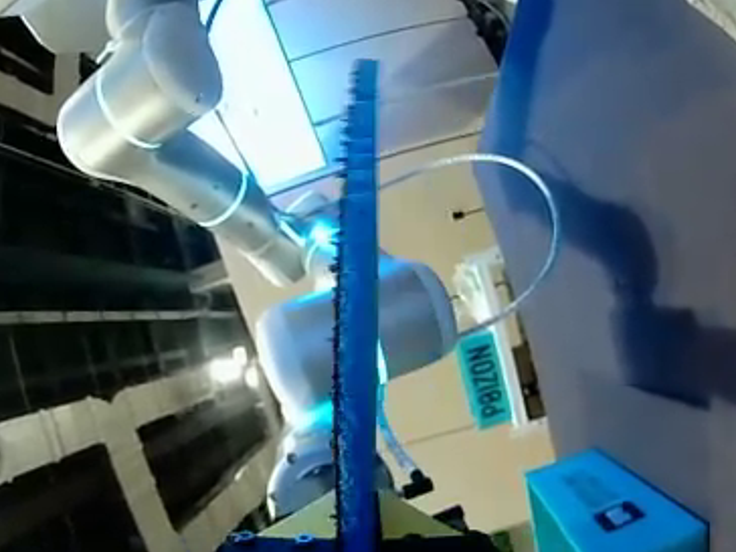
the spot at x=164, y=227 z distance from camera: 619.2 centimeters
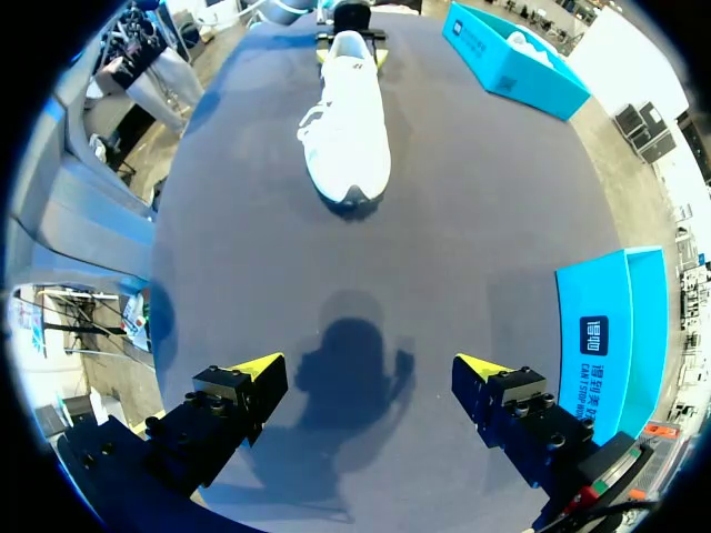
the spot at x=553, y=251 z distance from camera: 29.5 centimeters
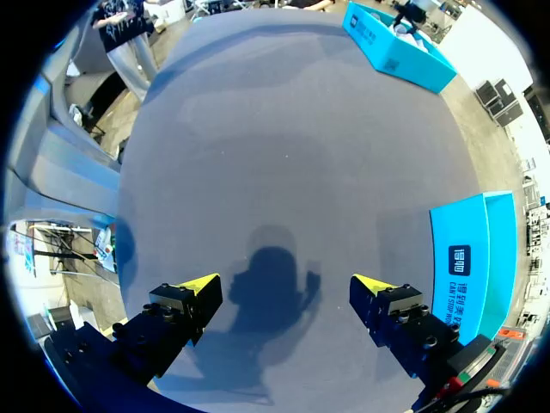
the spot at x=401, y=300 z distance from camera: 6.5 centimeters
